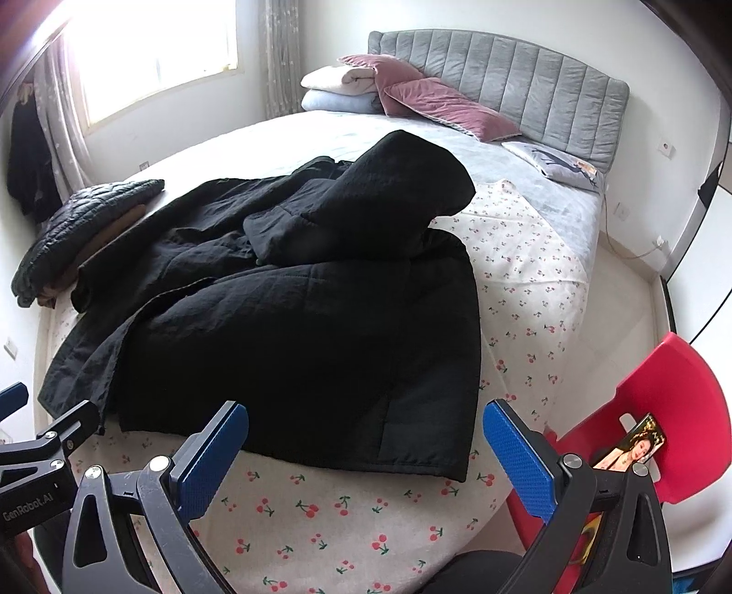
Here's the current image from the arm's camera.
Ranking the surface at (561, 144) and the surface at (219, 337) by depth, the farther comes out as the surface at (561, 144).
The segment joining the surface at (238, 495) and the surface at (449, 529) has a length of 17.9 cm.
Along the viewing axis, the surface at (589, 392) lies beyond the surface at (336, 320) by 50.6 cm.
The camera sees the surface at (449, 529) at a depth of 17.7 cm.
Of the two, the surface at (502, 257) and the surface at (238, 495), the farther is the surface at (502, 257).
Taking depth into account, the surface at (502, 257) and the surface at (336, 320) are 33.1 cm apart.
